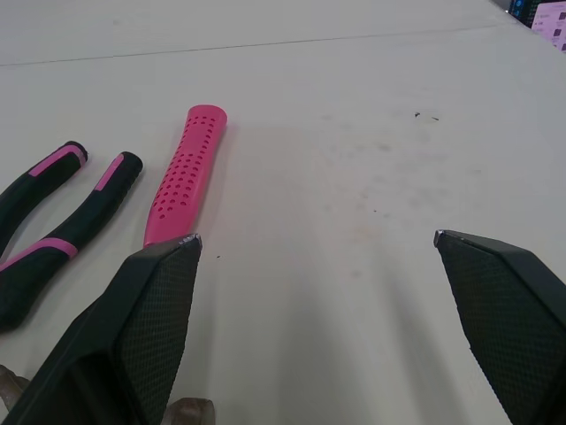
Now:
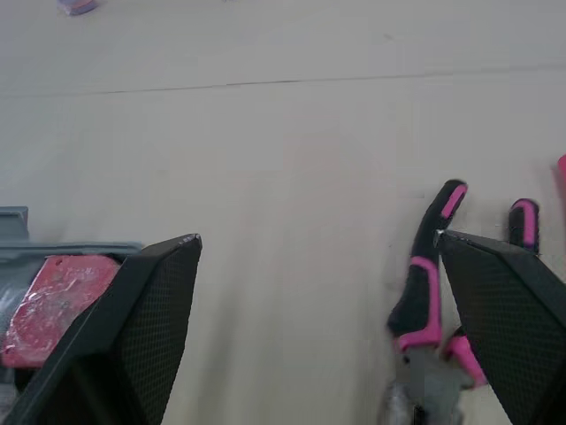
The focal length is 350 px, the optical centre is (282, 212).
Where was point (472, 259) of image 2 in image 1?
on the gripper
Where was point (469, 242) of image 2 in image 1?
on the gripper
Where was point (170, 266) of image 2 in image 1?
on the gripper
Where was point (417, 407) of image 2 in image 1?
out of view
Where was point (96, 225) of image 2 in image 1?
out of view
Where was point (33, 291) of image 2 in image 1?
out of view
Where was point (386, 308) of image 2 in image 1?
out of view
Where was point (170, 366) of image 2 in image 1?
on the gripper
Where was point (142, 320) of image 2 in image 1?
on the gripper
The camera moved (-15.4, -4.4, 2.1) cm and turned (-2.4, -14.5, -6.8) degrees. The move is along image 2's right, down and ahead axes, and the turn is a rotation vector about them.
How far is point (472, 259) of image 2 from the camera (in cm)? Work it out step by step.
Same point in image 1: it moves with the camera, so can't triangulate
Depth ~ 8.3 cm
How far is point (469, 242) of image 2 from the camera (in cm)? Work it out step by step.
Same point in image 1: it moves with the camera, so can't triangulate
Depth ~ 8.6 cm
